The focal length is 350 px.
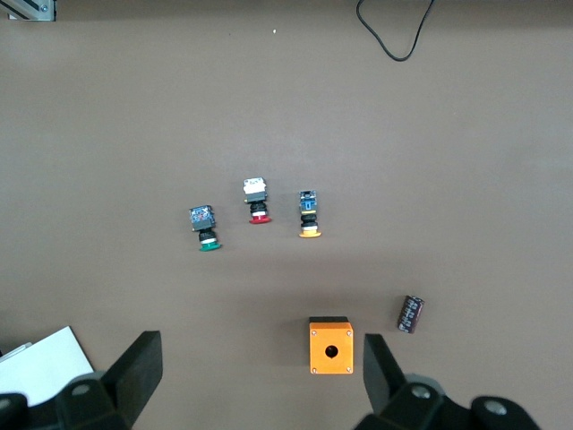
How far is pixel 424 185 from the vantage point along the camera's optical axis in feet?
2.044

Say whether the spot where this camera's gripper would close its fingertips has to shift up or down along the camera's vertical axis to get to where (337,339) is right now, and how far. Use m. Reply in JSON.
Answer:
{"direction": "down", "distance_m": 0.148}

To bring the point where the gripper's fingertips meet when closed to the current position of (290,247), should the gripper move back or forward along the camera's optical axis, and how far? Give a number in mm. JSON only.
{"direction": "forward", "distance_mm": 472}

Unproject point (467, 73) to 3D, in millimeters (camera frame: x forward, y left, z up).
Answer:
(609, -318, 253)

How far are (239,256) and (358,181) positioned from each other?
0.257 meters

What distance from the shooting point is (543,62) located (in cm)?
60.5

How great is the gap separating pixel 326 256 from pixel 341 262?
0.030 meters

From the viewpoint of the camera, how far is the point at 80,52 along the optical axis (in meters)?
0.623

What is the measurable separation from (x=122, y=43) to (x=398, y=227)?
23.69 inches

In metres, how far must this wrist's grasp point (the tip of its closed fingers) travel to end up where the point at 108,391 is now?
0.070

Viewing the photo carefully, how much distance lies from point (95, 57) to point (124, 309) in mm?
466

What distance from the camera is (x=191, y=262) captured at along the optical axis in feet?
2.106

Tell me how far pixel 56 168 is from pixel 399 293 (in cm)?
67.5

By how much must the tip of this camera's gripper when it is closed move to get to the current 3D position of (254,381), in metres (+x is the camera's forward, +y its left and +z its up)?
(0.489, 0.054, -0.252)

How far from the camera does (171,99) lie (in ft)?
2.049

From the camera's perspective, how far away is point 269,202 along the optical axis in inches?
24.88

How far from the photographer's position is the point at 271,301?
0.643 metres

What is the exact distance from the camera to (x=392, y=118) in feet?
2.025

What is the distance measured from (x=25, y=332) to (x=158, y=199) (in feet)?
1.205

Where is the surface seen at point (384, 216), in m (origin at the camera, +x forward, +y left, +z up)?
(0.628, -0.174, 0.000)

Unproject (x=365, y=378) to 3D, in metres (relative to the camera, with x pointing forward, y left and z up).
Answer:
(0.143, -0.032, -0.067)

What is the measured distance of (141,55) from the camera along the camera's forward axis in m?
0.621
